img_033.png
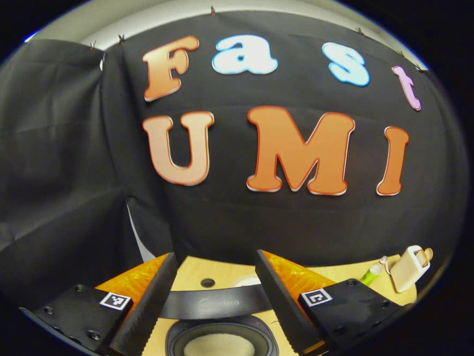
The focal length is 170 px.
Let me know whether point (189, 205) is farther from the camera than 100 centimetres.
nope
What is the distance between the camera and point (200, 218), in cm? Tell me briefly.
About 72.7 centimetres from the camera.
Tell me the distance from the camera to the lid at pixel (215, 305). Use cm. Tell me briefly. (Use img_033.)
Looks like 11.4 centimetres.
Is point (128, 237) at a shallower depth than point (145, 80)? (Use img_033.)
nope
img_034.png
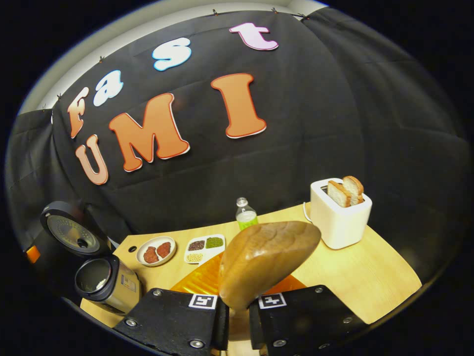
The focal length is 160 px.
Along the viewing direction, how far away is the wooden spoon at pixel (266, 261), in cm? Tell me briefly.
Depth: 5.9 centimetres.
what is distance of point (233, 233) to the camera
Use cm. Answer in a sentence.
It's about 60.6 centimetres away.
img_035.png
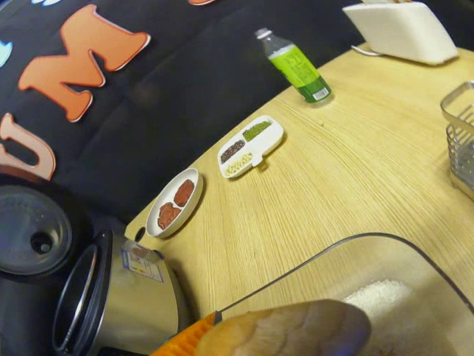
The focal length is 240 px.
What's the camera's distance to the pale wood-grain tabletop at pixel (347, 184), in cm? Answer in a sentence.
The camera is 28.2 centimetres from the pale wood-grain tabletop at pixel (347, 184).
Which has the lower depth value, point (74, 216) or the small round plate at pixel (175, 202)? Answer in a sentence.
I'd say point (74, 216).
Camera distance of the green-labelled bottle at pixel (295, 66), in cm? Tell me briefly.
Somewhere near 38.5 centimetres.
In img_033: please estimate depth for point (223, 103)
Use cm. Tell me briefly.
Around 55.5 centimetres.
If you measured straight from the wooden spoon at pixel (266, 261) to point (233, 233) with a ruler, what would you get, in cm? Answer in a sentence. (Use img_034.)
It's about 58.9 centimetres.
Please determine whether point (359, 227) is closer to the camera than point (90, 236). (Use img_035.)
yep
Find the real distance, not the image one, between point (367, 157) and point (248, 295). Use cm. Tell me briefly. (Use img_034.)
87.1 centimetres or so.
